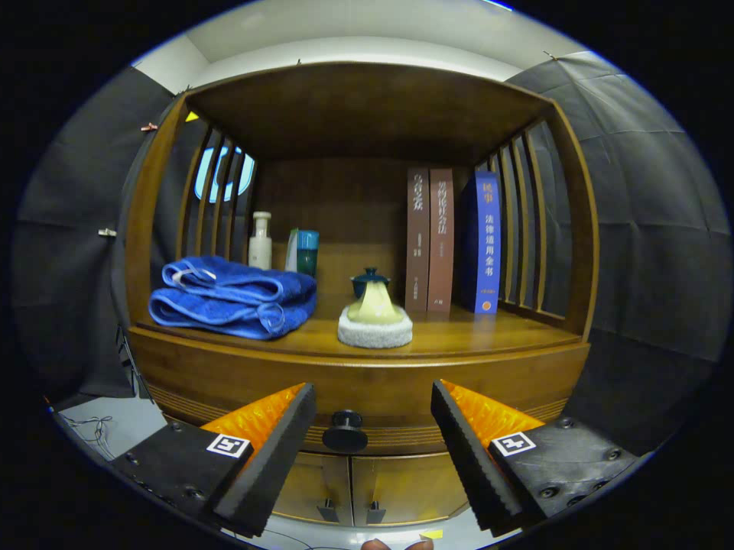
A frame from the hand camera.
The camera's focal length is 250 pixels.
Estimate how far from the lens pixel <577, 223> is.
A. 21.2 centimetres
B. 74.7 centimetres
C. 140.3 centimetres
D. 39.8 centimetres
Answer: A
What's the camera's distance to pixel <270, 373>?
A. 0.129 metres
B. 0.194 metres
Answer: B
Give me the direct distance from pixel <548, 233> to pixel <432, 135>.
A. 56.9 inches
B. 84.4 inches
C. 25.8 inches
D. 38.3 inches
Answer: C
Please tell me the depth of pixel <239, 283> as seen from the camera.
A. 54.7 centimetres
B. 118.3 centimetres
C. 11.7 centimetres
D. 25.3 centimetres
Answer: D
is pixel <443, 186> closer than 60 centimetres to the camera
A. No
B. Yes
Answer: B
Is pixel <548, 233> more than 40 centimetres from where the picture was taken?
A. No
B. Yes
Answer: B
